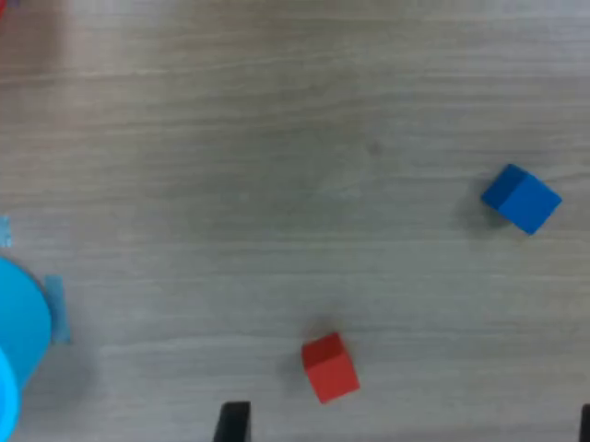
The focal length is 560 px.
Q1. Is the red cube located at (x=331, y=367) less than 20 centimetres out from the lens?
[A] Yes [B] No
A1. [B] No

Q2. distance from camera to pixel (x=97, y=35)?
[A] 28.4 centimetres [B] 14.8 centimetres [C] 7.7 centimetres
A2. [A] 28.4 centimetres

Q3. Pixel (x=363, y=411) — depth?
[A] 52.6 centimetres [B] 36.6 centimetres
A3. [B] 36.6 centimetres

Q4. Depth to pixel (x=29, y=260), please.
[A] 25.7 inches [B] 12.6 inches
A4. [B] 12.6 inches

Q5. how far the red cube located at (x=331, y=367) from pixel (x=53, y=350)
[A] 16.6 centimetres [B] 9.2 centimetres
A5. [A] 16.6 centimetres

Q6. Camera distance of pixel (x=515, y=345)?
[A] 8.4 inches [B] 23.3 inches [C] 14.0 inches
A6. [C] 14.0 inches

